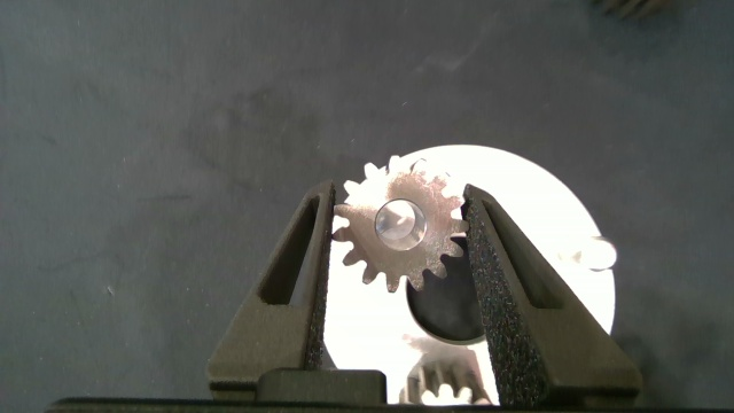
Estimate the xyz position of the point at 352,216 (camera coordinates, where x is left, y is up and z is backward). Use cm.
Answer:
(0.4, -0.3, -11.3)

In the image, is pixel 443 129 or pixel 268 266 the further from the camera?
pixel 443 129

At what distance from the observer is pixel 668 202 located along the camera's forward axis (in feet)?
0.577

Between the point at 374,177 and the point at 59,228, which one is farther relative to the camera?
the point at 59,228

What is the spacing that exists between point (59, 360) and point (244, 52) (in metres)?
0.189

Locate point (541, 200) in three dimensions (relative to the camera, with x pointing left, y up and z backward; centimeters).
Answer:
(-8.2, 0.3, -17.4)

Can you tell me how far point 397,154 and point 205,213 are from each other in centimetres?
10.3

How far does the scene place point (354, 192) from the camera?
113mm

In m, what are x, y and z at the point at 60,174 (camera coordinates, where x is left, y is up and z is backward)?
(0.166, 0.017, -0.199)

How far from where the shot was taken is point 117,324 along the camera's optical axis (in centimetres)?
19.2

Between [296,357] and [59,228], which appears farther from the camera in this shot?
[59,228]

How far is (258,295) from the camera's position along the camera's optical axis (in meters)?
0.077

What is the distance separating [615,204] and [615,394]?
0.141 m

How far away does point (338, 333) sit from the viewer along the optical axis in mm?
177

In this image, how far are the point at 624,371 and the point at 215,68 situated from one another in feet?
0.682

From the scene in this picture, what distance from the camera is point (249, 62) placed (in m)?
0.194

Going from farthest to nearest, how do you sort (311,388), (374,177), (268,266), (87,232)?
1. (87,232)
2. (374,177)
3. (268,266)
4. (311,388)

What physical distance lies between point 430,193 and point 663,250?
13.7 centimetres

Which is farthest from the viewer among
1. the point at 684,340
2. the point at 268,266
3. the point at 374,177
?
the point at 684,340

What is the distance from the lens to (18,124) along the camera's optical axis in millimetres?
203

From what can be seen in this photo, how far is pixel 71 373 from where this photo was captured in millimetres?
193

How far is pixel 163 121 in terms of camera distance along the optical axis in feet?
0.644

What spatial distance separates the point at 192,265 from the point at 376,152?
0.364ft
